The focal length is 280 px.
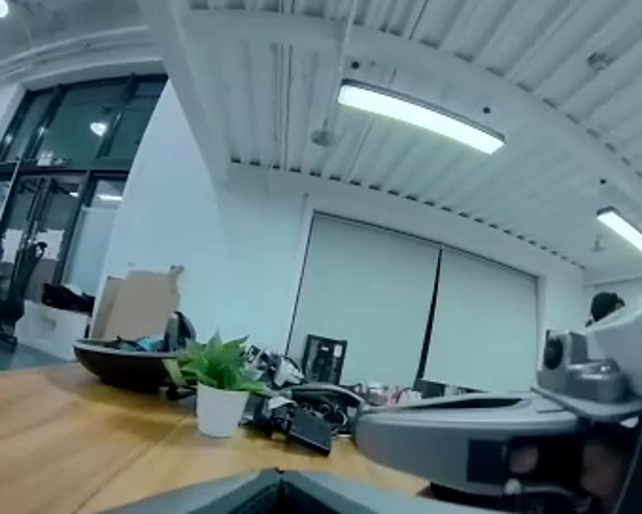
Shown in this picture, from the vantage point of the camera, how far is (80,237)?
11.020 ft

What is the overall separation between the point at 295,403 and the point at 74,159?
16.865 ft

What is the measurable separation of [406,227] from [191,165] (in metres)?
2.893

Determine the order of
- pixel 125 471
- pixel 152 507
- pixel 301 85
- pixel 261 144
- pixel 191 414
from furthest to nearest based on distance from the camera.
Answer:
pixel 261 144 → pixel 301 85 → pixel 191 414 → pixel 125 471 → pixel 152 507

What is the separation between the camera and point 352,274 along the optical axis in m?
3.672

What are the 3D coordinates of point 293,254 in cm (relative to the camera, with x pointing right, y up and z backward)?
(-32.9, 3.9, -350.8)

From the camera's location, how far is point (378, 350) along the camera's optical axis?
3.523 meters

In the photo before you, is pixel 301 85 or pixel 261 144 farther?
pixel 261 144

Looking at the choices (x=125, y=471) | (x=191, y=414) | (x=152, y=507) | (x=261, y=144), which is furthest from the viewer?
(x=261, y=144)

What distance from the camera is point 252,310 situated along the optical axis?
325.0 centimetres

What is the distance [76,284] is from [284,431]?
4248 mm

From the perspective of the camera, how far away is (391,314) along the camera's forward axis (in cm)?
366.7

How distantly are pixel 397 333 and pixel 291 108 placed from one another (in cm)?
283.9

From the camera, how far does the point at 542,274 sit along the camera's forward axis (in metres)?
4.194

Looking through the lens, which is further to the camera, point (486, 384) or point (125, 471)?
point (486, 384)

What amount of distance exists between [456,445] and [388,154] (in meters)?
3.250

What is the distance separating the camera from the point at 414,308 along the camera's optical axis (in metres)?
3.755

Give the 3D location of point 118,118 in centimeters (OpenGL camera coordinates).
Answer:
(-308.1, 239.8, -388.4)

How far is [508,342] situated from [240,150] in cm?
457.4

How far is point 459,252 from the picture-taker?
4.092 metres

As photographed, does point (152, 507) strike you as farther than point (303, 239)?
No

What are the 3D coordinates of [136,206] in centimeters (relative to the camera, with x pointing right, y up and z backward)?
(-228.6, 73.7, -326.3)

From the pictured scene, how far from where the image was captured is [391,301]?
3.706 metres
